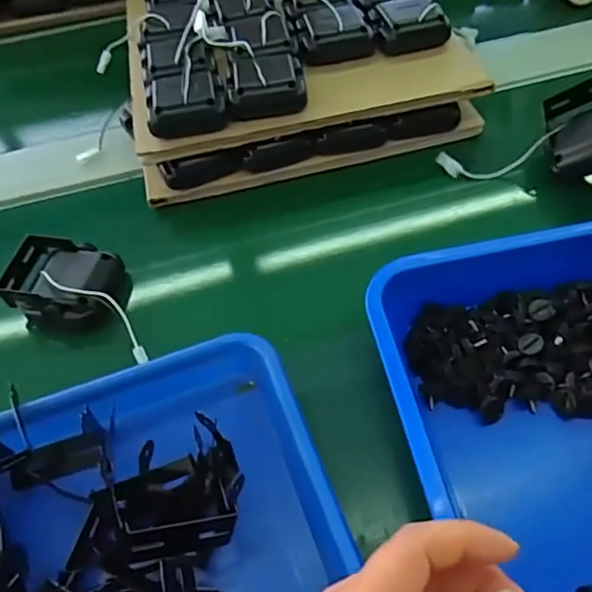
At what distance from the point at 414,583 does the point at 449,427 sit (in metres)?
0.188

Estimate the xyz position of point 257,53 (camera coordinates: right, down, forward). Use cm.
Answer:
(-3.6, -22.7, 52.9)

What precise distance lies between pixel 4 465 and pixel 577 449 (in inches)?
14.32

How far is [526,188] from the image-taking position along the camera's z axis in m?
0.572

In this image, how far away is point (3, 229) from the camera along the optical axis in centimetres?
75.4

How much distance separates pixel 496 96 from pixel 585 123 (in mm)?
379

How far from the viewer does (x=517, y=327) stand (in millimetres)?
412

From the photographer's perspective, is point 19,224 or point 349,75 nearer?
point 349,75

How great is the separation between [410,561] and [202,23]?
1.756 ft

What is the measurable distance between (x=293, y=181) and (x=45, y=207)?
1.294 feet

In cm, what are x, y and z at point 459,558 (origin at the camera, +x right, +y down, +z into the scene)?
(6.0, 9.7, 21.1)

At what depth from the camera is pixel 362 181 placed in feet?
1.940

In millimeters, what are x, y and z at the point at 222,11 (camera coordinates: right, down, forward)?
(-78, -302, 602)

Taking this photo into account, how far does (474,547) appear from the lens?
21.3 cm

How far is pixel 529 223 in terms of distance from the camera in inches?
23.11

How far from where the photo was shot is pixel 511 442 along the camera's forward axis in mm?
375

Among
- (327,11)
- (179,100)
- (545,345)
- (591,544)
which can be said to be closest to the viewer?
(591,544)

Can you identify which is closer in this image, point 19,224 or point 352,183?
point 352,183

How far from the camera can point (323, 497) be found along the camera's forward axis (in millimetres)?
333

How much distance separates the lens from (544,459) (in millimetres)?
366

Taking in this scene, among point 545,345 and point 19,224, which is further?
point 19,224

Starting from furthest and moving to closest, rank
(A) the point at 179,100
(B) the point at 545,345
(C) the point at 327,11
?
1. (C) the point at 327,11
2. (A) the point at 179,100
3. (B) the point at 545,345

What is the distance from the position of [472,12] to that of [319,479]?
961 mm
